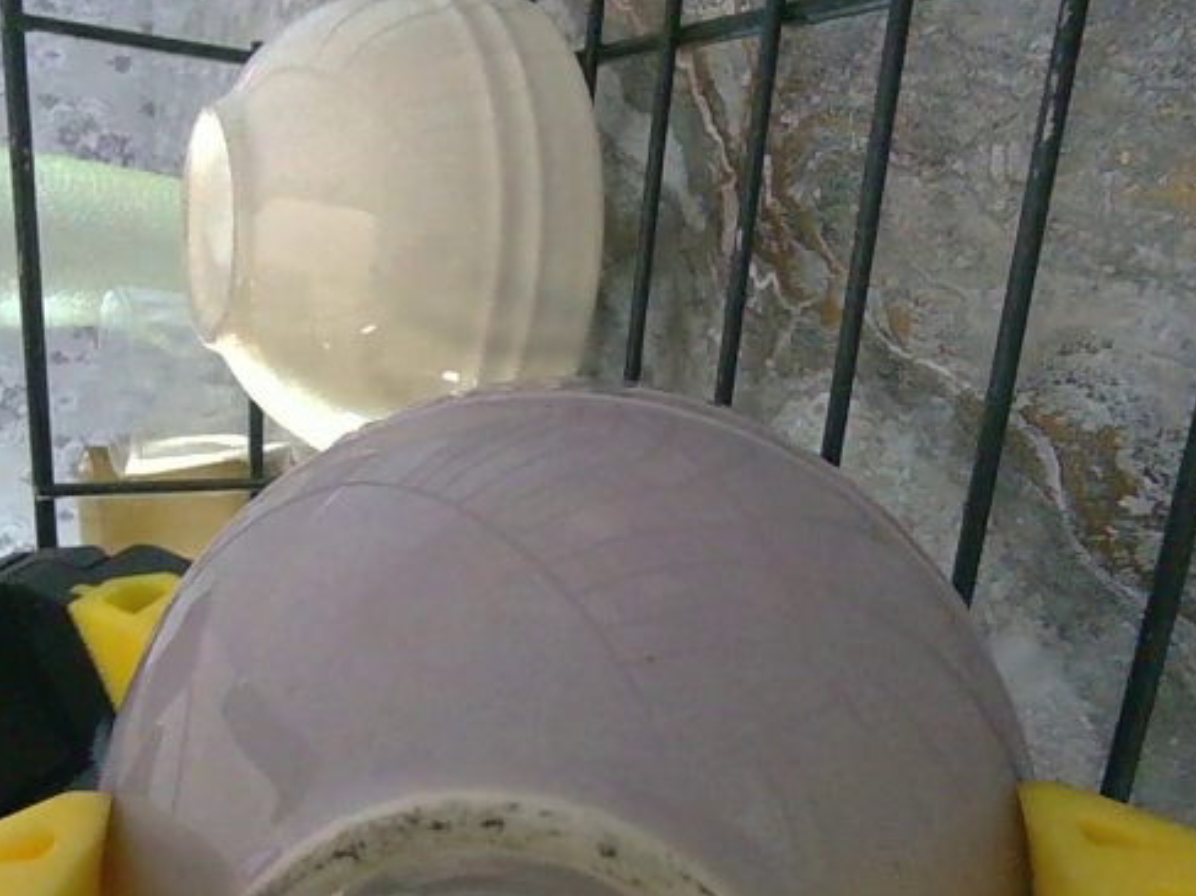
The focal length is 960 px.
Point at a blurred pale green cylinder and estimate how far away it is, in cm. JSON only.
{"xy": [82, 241], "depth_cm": 41.4}
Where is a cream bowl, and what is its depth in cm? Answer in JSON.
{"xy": [403, 192], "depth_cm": 18.2}
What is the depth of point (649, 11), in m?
0.214
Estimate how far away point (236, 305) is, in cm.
19.4
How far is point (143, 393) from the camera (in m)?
0.705
